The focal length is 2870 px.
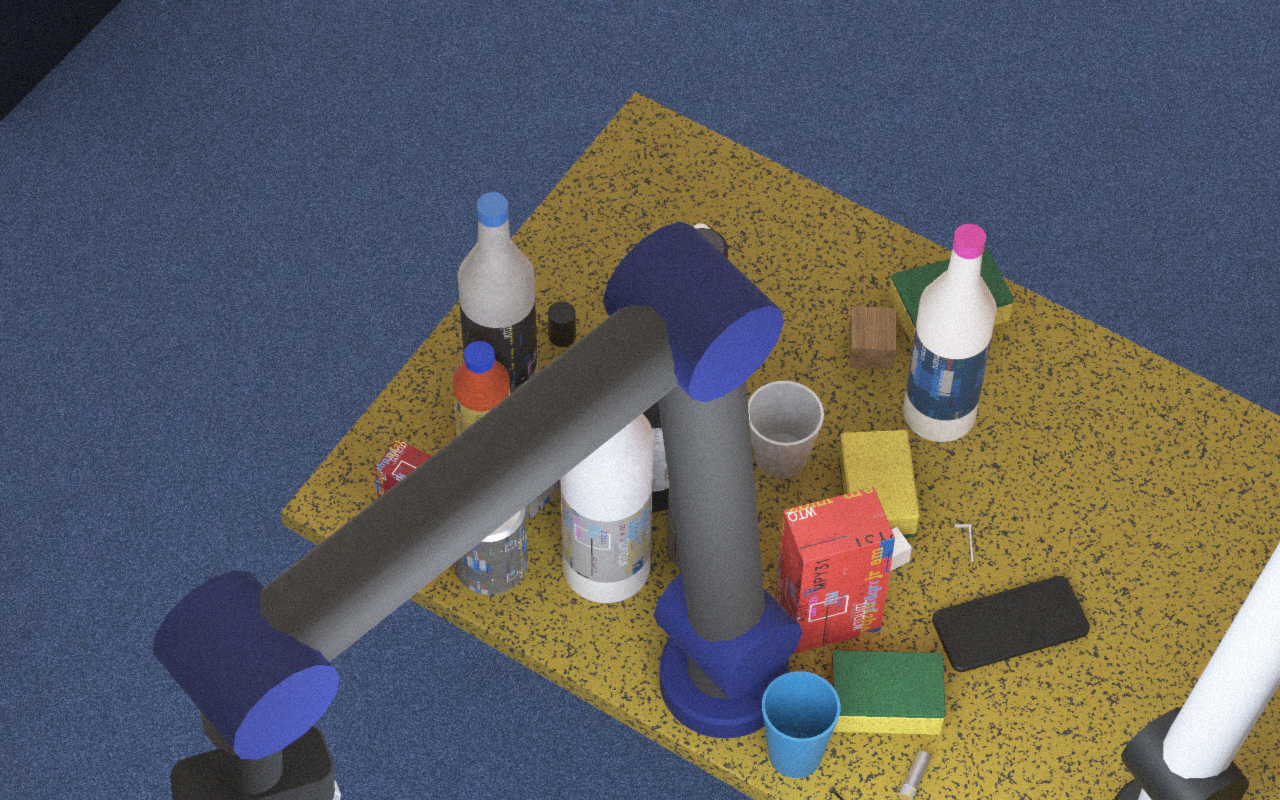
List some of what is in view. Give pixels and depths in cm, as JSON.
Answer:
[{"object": "bottle", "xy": [609, 517], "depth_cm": 272.1}, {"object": "cup", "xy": [799, 721], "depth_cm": 276.1}]

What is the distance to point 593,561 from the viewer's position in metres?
2.792

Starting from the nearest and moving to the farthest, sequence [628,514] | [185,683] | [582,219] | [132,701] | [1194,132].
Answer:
[185,683] < [628,514] < [582,219] < [132,701] < [1194,132]

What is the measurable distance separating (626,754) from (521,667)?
0.592 feet

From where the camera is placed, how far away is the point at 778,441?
2.960m

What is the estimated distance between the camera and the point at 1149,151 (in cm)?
410.7

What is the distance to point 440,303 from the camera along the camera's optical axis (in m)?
3.945

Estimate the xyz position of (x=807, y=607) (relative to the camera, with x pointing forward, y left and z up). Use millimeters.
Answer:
(2754, -161, -199)

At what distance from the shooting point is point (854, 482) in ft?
9.485

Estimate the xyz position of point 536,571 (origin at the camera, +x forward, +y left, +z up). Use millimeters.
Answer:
(2875, 104, -172)

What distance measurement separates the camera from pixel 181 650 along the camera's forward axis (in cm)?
211.1

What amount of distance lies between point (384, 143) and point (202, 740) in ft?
3.182

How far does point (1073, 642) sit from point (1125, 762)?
24.0 centimetres

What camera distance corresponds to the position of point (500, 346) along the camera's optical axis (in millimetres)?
2885

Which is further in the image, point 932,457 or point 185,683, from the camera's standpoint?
point 932,457

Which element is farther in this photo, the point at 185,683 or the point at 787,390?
the point at 787,390

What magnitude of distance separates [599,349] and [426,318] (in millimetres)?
1773

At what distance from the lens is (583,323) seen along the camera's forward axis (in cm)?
304.6
